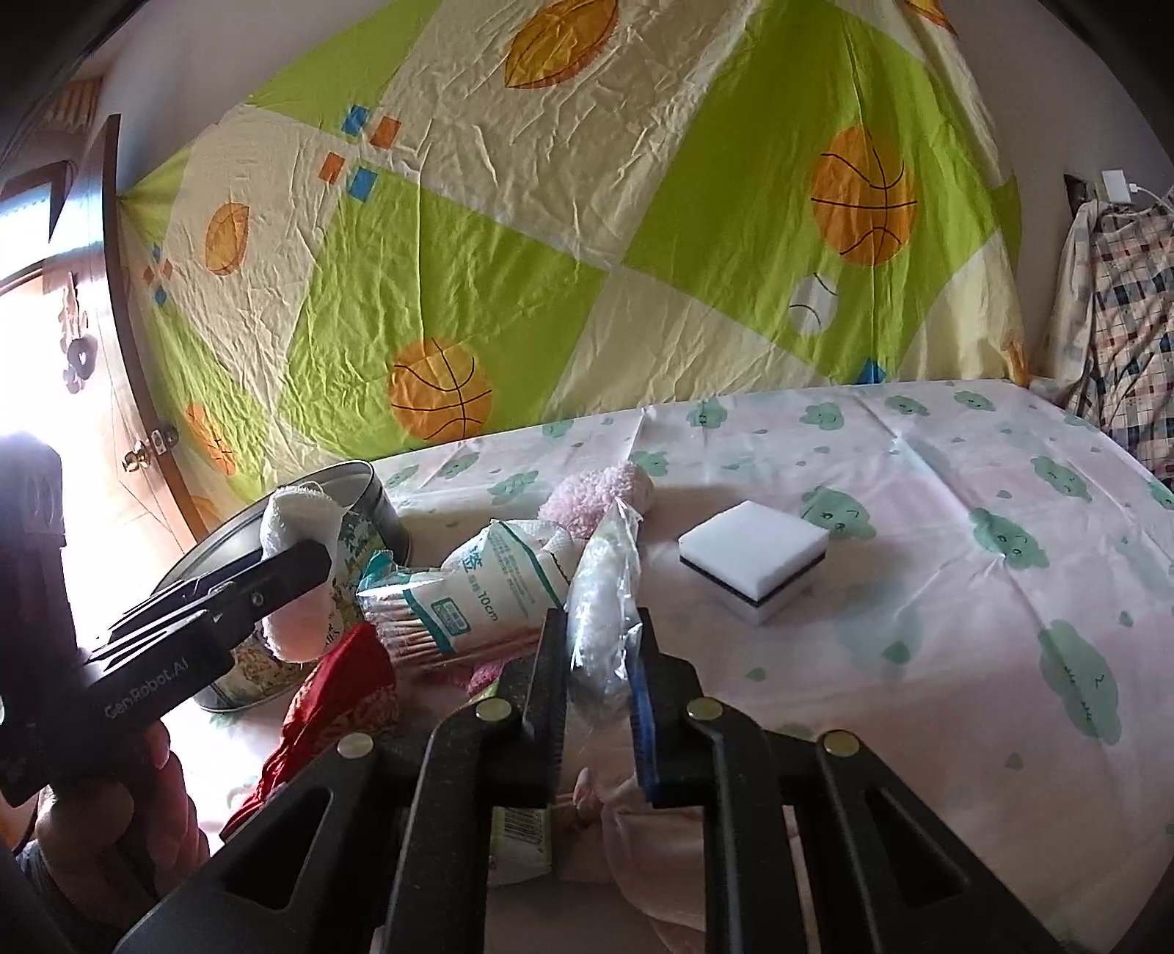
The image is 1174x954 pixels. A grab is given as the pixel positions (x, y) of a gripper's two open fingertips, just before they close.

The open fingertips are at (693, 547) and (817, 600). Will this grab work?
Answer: Yes

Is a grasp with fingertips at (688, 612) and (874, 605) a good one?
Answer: No

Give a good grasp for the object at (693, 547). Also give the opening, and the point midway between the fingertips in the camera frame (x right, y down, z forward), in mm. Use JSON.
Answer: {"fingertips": [[672, 568], [836, 558]], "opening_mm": 89, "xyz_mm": [85, 31, 224]}

